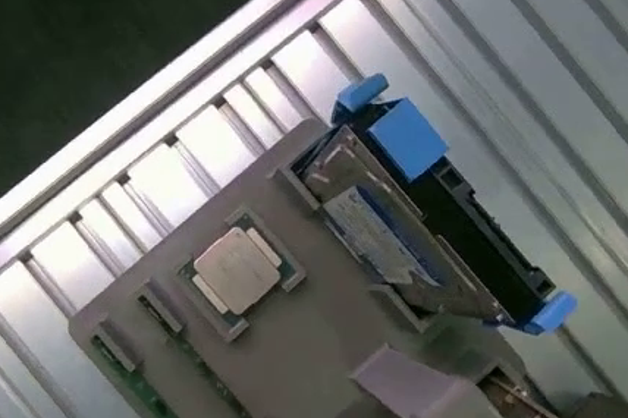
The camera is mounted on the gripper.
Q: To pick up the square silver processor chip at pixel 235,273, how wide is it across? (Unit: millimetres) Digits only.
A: 49
